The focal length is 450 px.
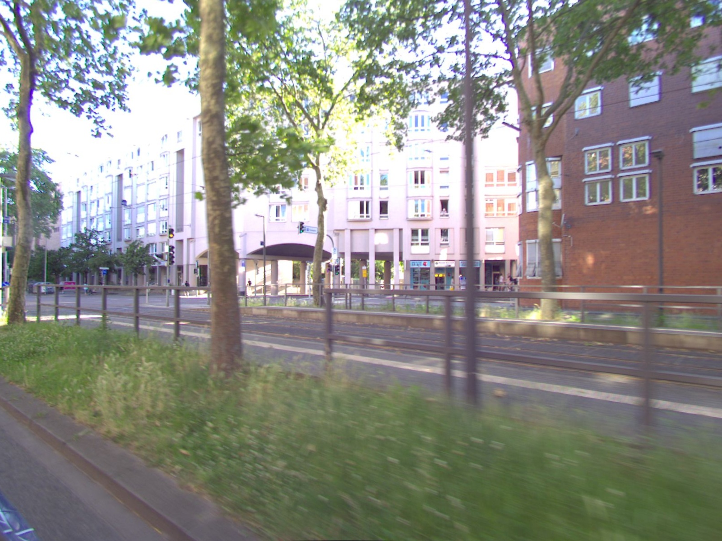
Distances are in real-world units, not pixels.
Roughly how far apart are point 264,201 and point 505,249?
24.2 m

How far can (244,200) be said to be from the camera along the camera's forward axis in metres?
46.1

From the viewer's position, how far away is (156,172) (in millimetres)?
57932

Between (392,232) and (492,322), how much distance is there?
3205cm

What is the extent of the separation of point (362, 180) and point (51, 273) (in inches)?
2201

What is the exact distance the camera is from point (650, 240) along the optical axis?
24.5 meters

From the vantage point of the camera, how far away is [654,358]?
8.60m

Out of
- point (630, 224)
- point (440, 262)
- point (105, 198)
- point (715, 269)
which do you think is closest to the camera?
point (715, 269)

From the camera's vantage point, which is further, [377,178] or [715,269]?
[377,178]

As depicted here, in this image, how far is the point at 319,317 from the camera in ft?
54.9

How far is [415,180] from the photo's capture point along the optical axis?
46.9 m

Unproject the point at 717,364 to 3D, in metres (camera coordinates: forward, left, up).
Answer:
(7.97, -6.11, -1.57)

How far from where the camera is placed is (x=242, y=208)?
152 ft

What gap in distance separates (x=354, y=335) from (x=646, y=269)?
19.9 metres

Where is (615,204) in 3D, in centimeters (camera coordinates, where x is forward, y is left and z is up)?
(2555, -1414, 361)

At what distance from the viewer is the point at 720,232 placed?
22648mm

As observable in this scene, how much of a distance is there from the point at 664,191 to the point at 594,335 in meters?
4.47

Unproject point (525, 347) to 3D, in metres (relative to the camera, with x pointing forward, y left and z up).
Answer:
(9.88, -3.55, -1.63)

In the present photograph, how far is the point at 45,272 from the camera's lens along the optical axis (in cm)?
7291

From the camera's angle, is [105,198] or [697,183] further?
[105,198]

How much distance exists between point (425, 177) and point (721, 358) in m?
36.1

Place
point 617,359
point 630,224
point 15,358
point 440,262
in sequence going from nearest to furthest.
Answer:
1. point 15,358
2. point 617,359
3. point 630,224
4. point 440,262

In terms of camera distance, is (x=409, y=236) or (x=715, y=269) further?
(x=409, y=236)
